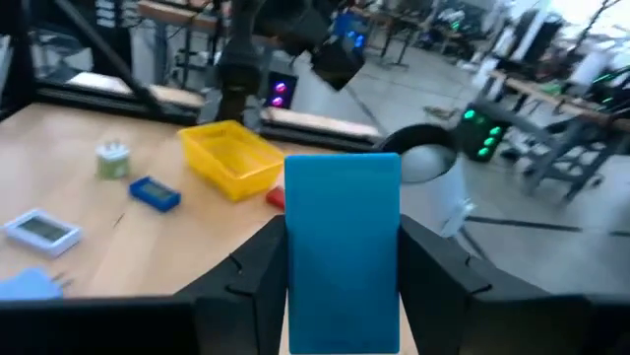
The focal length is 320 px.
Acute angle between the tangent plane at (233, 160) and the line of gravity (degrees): 71 degrees
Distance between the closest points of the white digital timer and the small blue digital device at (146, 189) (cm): 9.0 cm
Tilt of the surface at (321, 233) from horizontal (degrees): 60 degrees
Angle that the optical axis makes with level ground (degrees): 32 degrees
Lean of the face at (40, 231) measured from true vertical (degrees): 89 degrees
